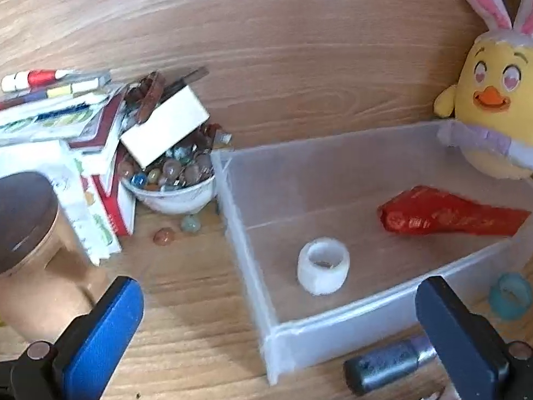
Operator: I need the width of the white tape roll at pixel (x=324, y=262). Roughly is fine.
Robot: 4 cm.
Operator: Pick the farther one: the white tape roll at pixel (x=324, y=262) or the tan mug at pixel (x=11, y=240).
Robot: The white tape roll.
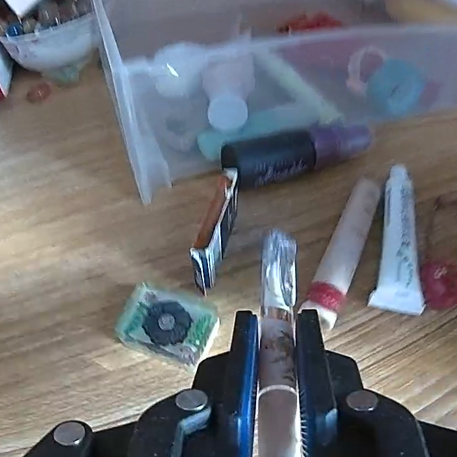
Operator: I need the width of the purple tube at pixel (x=273, y=158). Roughly is fine.
Robot: 2 cm.
